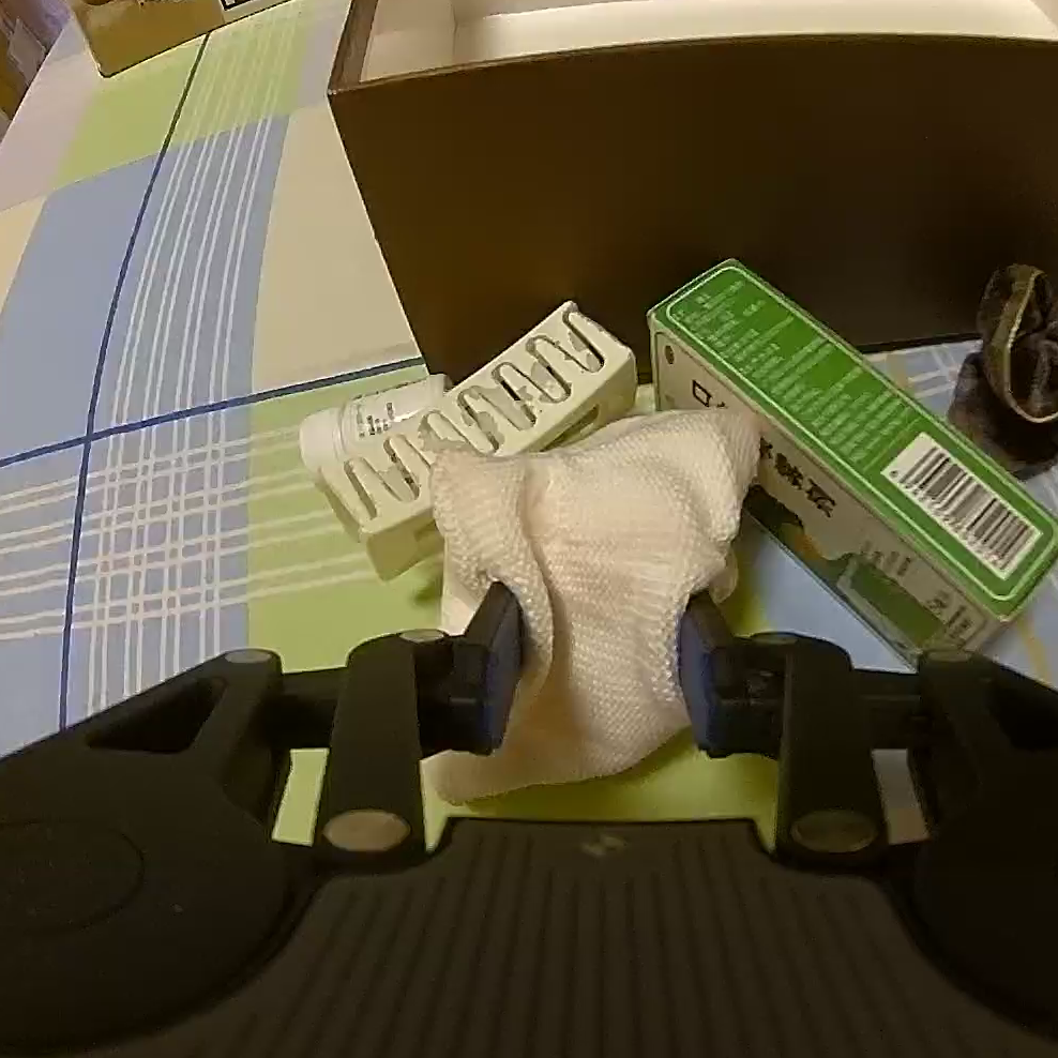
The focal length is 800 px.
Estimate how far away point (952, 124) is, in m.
0.18
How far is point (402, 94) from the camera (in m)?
0.16
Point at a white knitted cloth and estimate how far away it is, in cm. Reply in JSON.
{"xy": [602, 533], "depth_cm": 15.5}
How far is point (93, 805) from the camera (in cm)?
5.5
